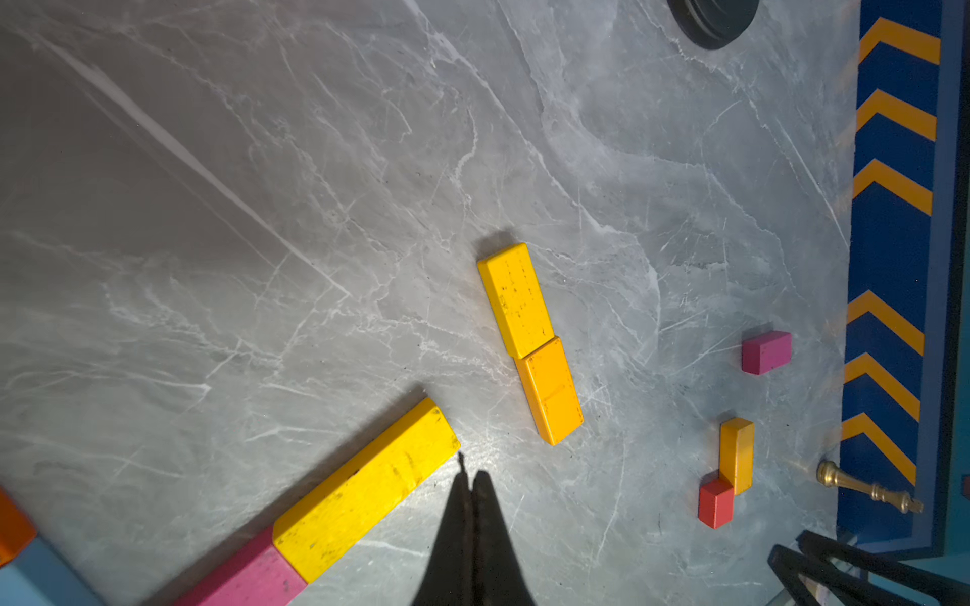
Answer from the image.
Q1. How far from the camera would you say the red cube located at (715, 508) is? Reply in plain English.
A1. Looking through the camera, the red cube located at (715, 508) is about 0.313 m away.

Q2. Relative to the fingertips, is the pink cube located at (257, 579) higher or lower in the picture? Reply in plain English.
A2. The pink cube located at (257, 579) is lower in the picture.

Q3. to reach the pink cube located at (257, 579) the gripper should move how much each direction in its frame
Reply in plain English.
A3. Relative to the jaws and in their own frame, the pink cube located at (257, 579) is 0.096 m left, 0.084 m down and 0.019 m forward.

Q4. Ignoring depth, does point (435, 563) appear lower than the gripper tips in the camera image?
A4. Yes.

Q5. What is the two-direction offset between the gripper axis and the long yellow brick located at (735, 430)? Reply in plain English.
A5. The in-plane displacement from the gripper axis to the long yellow brick located at (735, 430) amounts to 0.247 m right and 0.161 m down.

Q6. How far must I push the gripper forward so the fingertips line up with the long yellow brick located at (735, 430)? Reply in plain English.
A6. The axial distance from the jaws to the long yellow brick located at (735, 430) is 0.171 m.

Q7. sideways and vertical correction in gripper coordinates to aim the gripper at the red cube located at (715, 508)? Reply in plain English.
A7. Aligning the claw with the red cube located at (715, 508) in the gripper's own frame takes 0.222 m right and 0.215 m down.

